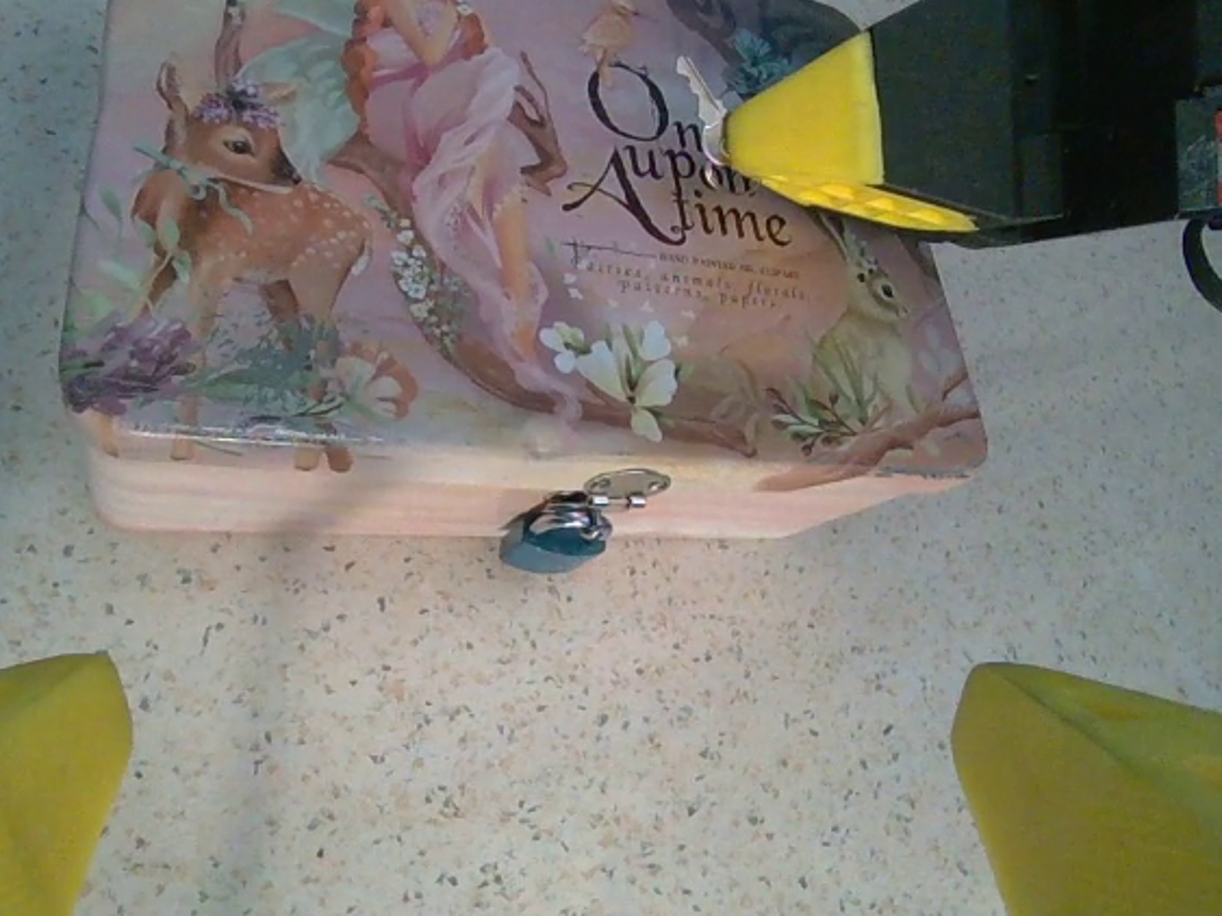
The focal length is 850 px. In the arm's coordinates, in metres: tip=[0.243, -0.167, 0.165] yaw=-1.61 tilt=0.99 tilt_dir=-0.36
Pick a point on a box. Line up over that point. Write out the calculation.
Box: at (424, 270)
Going straight down, the gripper lands at: (288, 755)
Error right in the picture ≈ 0.002 m
Error up in the picture ≈ 0.098 m
Picture right, in the arm's axes = (cos(yaw), sin(yaw)) = (cos(-1.61), sin(-1.61)) = (-0.039, -0.999)
Picture up, in the arm's axes = (-sin(yaw), cos(yaw)) = (0.999, -0.039)
Move = error right × picture right + error up × picture up = 0.002 × (-0.039, -0.999) + 0.098 × (0.999, -0.039) = (0.098, -0.006) m
Target = tip + move = (0.243, -0.167) + (0.098, -0.006) = (0.341, -0.173) m
Distance to move = √(0.098² + (-0.006)²) = 0.098 m
Already lined up (within 0.02 m)? 0.098 ≥ 0.02, so no
